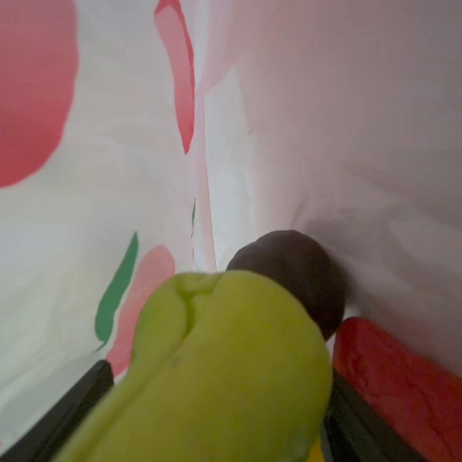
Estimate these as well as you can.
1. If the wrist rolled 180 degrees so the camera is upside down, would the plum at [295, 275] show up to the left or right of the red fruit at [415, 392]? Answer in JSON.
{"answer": "right"}
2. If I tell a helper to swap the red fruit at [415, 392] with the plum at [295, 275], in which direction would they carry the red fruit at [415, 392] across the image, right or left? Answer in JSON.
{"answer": "left"}
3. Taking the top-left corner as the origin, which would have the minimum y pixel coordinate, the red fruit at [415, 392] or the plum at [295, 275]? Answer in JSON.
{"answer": "the plum"}
